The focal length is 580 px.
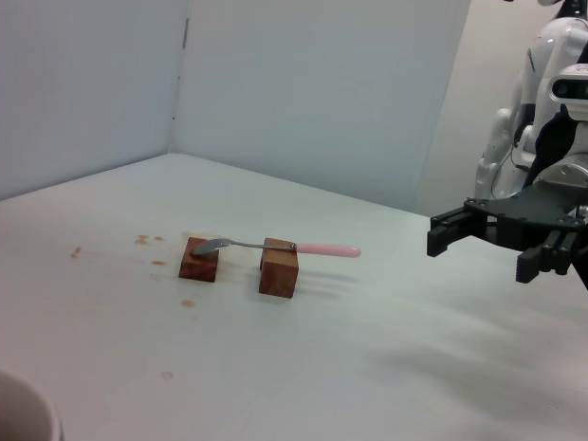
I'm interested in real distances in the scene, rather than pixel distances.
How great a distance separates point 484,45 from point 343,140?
37.62 inches

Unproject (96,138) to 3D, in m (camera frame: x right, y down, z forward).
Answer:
(-0.249, -0.103, 0.728)

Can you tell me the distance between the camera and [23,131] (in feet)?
1.96

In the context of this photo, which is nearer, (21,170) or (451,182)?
(21,170)

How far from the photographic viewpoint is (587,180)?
16.40 inches

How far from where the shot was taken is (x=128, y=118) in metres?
0.79

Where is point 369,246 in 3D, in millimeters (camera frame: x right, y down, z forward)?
(89, 30, 681)

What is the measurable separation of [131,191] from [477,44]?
1275mm

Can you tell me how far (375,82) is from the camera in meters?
0.86

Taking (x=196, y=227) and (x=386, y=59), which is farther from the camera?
(x=386, y=59)

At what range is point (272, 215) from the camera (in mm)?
722

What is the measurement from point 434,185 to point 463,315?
1.26m

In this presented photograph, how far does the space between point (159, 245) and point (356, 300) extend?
19.5 centimetres

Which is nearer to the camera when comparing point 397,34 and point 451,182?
point 397,34

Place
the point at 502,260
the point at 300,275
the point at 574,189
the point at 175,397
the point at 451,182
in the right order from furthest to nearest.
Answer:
the point at 451,182, the point at 502,260, the point at 300,275, the point at 574,189, the point at 175,397

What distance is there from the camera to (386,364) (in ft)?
1.40

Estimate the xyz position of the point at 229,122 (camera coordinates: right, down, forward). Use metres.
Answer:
(-0.102, -0.156, 0.921)

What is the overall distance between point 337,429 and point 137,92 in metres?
0.60

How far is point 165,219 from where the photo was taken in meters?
0.63

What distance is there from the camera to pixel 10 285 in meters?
0.42

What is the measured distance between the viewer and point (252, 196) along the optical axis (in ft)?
2.57

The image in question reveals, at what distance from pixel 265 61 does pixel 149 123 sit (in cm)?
19.9

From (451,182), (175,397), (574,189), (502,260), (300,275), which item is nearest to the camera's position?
(175,397)
